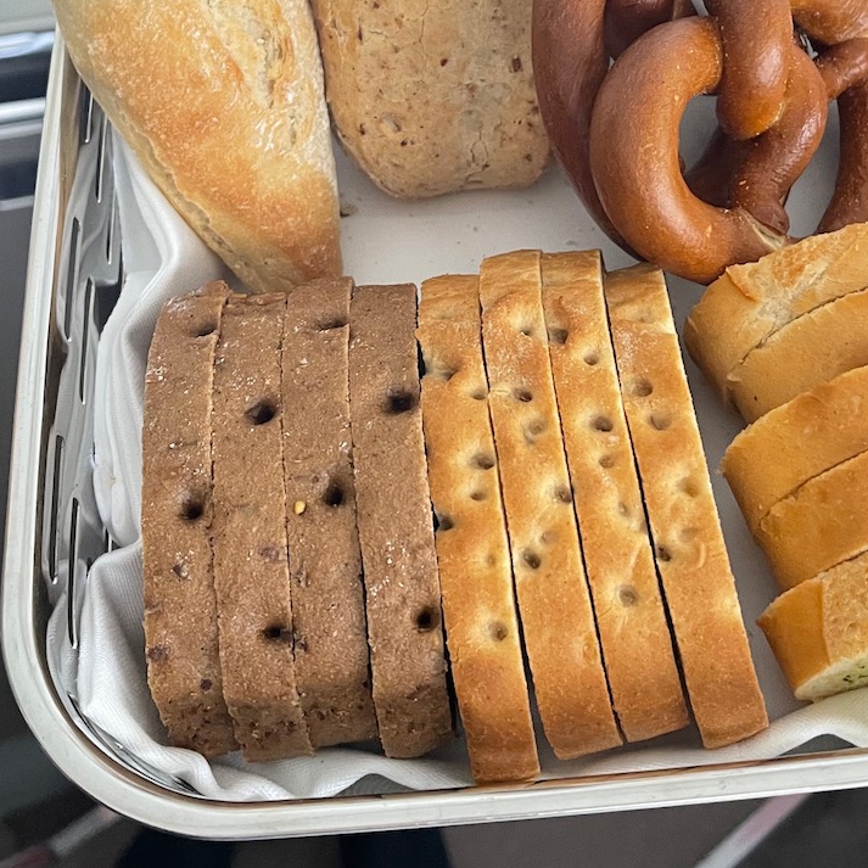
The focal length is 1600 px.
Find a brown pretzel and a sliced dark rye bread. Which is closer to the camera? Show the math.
Brown pretzel: pixel (714, 61), depth ~ 35.4 cm
Sliced dark rye bread: pixel (180, 525), depth ~ 30.7 cm
Compare the depths: 30.7 < 35.4
Closer: sliced dark rye bread
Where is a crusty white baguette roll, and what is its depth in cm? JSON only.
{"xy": [184, 28], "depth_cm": 34.3}
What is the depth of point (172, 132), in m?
0.349
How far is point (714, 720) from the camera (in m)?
0.301
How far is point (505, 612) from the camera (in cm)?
30.1
